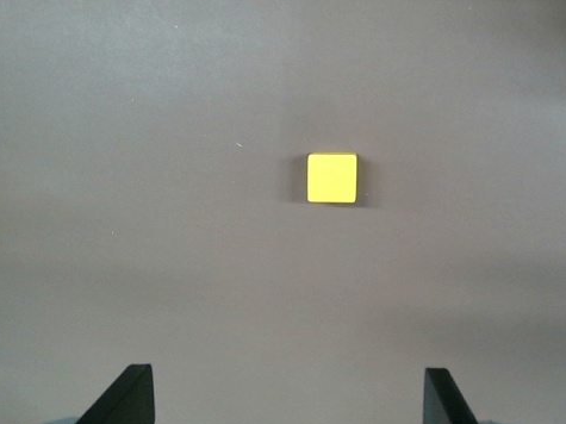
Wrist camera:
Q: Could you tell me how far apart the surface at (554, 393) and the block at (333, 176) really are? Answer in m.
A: 0.377
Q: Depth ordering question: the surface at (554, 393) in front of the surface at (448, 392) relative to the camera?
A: No
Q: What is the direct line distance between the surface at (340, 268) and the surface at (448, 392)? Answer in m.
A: 0.413
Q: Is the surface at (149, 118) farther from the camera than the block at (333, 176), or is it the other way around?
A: surface at (149, 118)
